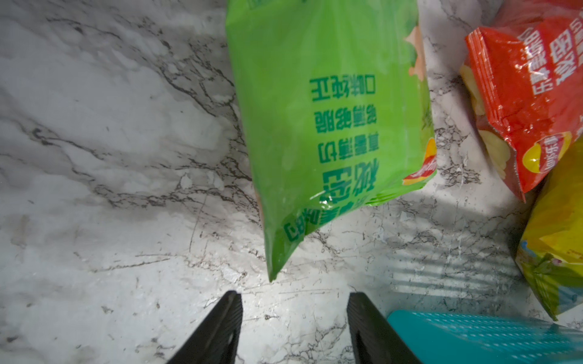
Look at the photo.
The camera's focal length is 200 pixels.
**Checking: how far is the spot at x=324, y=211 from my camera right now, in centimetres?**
9.2 centimetres

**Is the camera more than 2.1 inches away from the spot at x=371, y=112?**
Yes

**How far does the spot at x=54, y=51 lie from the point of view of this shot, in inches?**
4.2 inches

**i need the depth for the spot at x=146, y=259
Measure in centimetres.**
12.6 centimetres

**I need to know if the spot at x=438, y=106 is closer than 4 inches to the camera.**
No

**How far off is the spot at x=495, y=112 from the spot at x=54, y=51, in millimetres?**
312 millimetres

